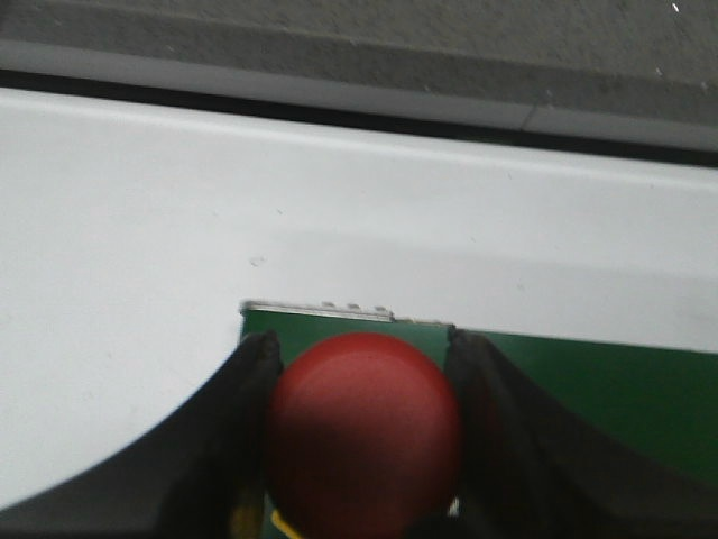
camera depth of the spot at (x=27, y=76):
40.5 cm.
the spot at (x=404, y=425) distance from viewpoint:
10.0 cm.
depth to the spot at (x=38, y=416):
31.6 cm.
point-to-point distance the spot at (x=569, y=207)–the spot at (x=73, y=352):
34.4 cm.
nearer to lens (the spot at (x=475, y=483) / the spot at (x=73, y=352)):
The spot at (x=475, y=483).
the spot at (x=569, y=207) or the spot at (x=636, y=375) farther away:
The spot at (x=569, y=207).
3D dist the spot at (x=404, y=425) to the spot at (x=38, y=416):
29.6 cm.
